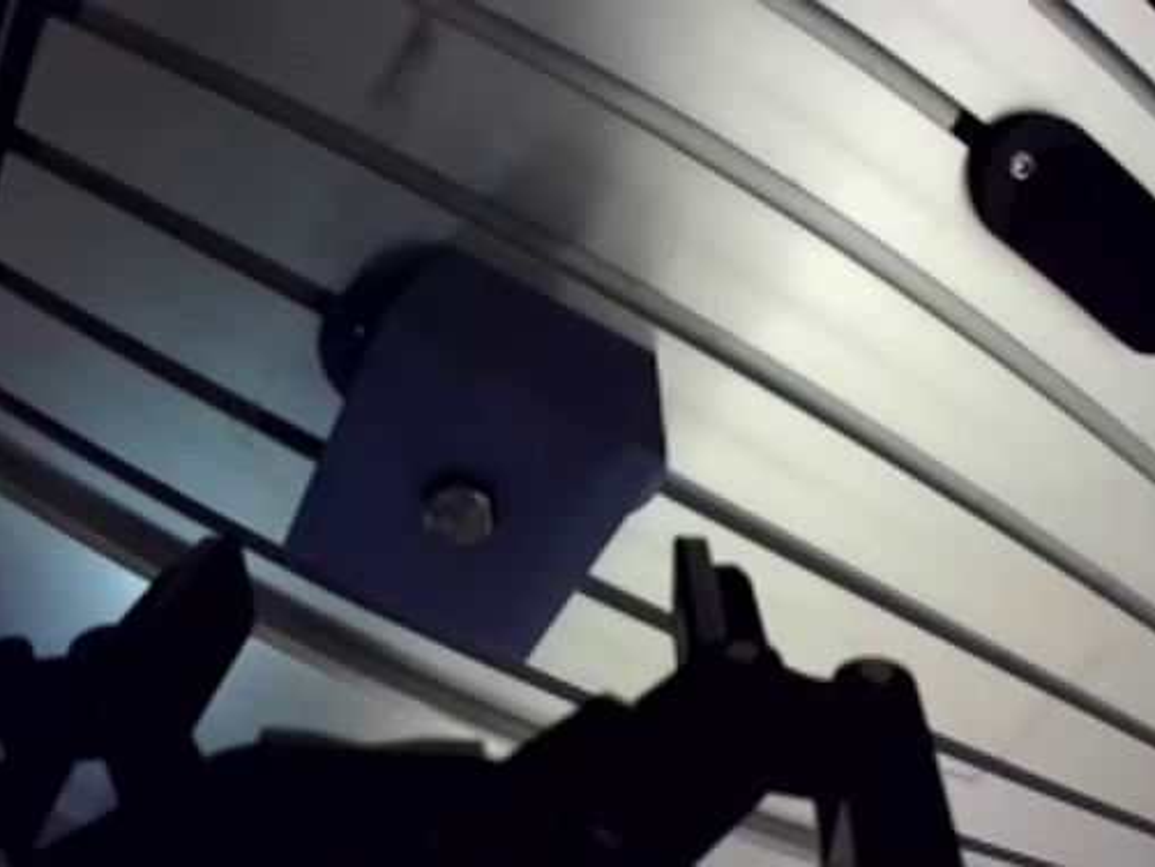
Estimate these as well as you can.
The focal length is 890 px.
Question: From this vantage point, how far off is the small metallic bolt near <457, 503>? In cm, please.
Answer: 21.4

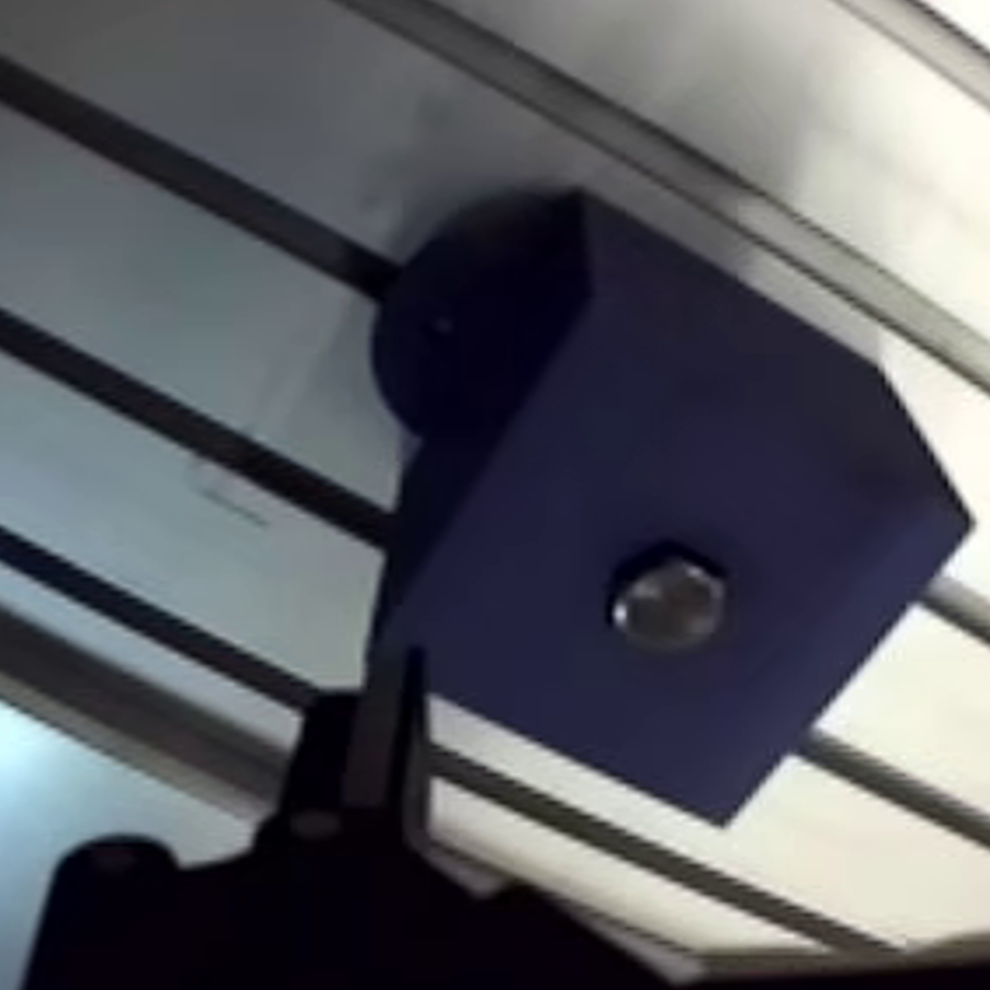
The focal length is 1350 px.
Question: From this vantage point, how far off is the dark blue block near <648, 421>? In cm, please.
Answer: 20.5

